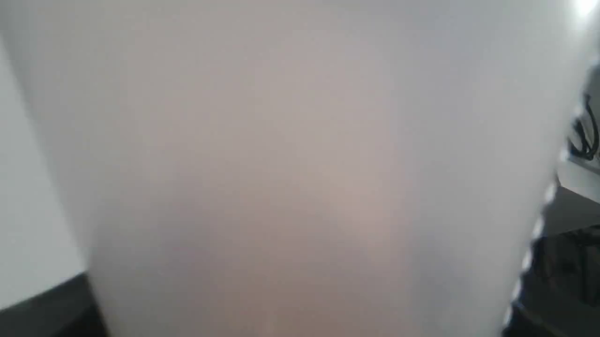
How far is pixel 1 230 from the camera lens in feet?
0.727

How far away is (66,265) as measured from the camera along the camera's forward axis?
23.9cm

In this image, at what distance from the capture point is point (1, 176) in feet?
0.756

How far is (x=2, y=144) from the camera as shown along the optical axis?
9.30 inches

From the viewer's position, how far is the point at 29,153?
0.806ft
